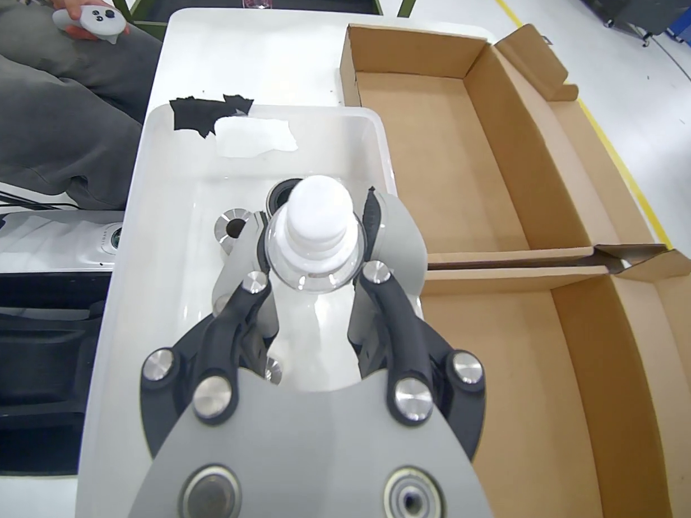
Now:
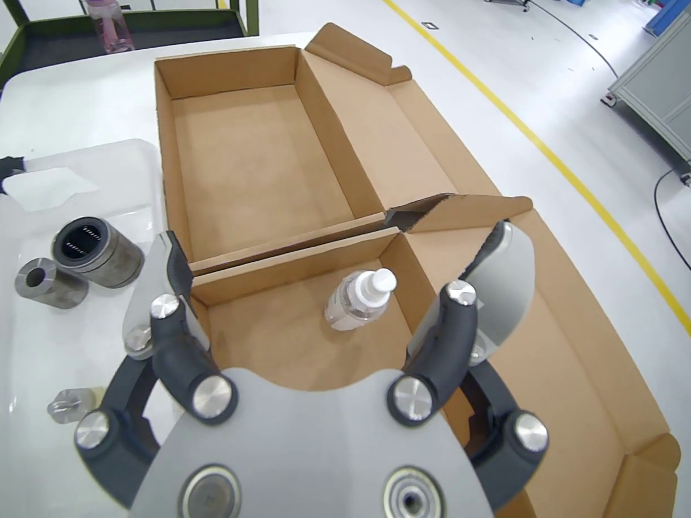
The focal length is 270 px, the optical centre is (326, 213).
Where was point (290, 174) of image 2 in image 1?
[462, 176]
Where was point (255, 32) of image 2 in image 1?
[406, 14]
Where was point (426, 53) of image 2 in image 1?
hidden
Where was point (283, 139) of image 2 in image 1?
[454, 137]
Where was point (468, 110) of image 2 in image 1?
hidden
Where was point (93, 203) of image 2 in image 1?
[285, 163]
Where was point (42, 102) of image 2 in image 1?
[213, 43]
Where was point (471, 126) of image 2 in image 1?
hidden
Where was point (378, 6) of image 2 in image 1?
[491, 7]
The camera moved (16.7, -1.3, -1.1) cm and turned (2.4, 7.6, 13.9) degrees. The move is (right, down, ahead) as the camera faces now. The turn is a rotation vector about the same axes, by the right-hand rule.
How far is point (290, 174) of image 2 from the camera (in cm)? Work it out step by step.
Match in image 1: (462, 176)
Lens distortion: small
Corrected for the turn = (462, 176) rotated by (-2.4, -7.6, -13.9) degrees = (409, 163)
Shift in x = 409 - 290 = 119 px
Pixels from centre = 409 - 326 = 83 px
Depth = (focal length * move right - pixels from centre * move ahead) / shift = (270 * 16.7 - 83 * (-1.1)) / 119 = (4509 - (-91.3)) / 119 = 4600.3 / 119 = 38.7 cm
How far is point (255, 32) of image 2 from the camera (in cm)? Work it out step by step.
Match in image 1: (406, 14)
Lens distortion: too large to triangulate
Depth ~ 64.3 cm
